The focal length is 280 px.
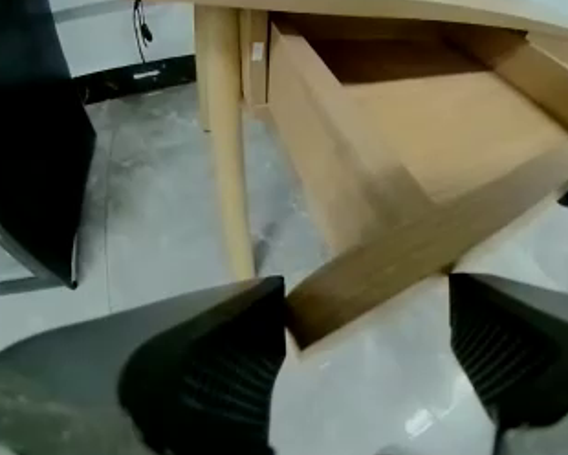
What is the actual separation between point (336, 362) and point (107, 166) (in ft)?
2.050

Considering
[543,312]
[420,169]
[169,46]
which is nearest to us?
[543,312]

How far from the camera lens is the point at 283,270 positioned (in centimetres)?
51.3

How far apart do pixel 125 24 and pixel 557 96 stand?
942 mm

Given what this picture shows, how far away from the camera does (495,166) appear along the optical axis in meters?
0.194

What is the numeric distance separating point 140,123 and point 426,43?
722 mm

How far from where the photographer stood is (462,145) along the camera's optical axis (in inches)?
8.09

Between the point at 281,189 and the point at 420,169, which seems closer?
the point at 420,169

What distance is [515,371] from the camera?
0.058 metres

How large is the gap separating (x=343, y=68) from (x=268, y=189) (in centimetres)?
36.1

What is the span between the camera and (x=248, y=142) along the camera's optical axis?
66.3 centimetres

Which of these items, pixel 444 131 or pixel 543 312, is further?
pixel 444 131

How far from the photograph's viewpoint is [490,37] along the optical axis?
24.8cm

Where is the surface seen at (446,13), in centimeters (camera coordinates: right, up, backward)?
(12.2, 16.2, -14.4)

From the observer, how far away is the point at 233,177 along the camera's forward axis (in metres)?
0.319

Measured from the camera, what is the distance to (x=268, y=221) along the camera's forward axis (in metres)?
0.562

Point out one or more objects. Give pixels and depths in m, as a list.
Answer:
- table leg (228, 140): 0.283 m
- drawer (446, 129): 0.217 m

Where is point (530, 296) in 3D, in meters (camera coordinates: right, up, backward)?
(0.061, -0.023, -0.056)
